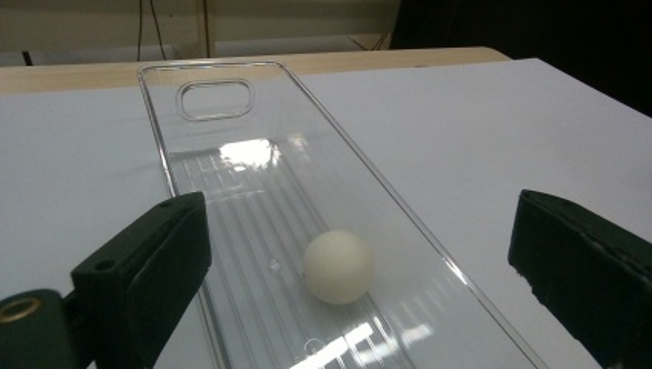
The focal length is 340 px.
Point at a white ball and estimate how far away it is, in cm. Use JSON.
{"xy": [339, 257], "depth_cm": 17.8}
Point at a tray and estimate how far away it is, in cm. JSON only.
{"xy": [257, 149], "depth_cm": 28.7}
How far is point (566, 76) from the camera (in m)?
0.569
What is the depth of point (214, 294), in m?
0.192
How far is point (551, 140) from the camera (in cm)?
39.7
